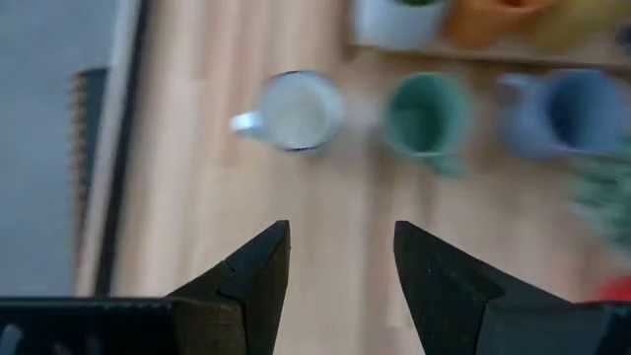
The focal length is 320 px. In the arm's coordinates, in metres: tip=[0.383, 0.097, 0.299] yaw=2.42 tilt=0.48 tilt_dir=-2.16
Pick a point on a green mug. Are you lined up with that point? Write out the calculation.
Green mug: at (426, 123)
Going straight down, the gripper lands at: (343, 225)
Error right in the image ≈ 0.110 m
Error up in the image ≈ 0.131 m
Image right, in the arm's axes = (cos(yaw), sin(yaw)) = (cos(2.42), sin(2.42)) = (-0.751, 0.661)
Image up, in the arm's axes = (-sin(yaw), cos(yaw)) = (-0.661, -0.751)
Move = error right * image right + error up * image up = 0.110 * (-0.751, 0.661) + 0.131 * (-0.661, -0.751) = (-0.169, -0.026) m
Goal = tip + move = (0.383, 0.097) + (-0.169, -0.026) = (0.214, 0.071) m
Distance to move = sqrt((-0.169)^2 + (-0.026)^2) = 0.171 m
Lined up (within 0.02 m)? 0.171 >= 0.02, so no
